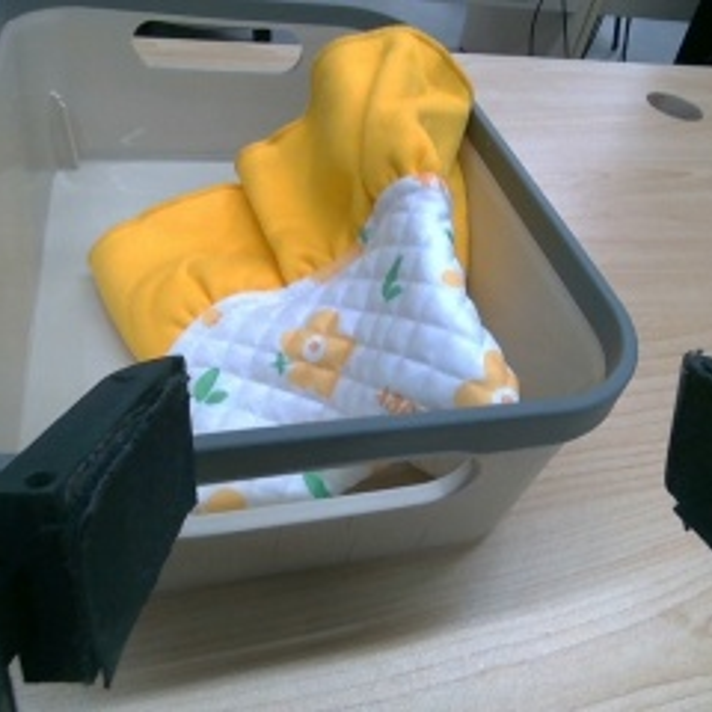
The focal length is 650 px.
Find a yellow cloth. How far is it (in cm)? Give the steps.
Position in the image: (241, 238)
Opposite edges: (100, 241), (461, 135)
Apparent span = √((461 - 100)² + (241 - 135)²) = 376 px
Actual span ≈ 15.3 cm
Depth = focal length · actual span / apparent span = 650 · 15.3 / 376 = 26.4 cm
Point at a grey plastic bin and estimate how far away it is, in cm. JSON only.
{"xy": [84, 132], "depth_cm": 33.0}
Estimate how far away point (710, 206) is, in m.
0.43
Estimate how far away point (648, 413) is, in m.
0.29
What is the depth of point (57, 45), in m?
0.30
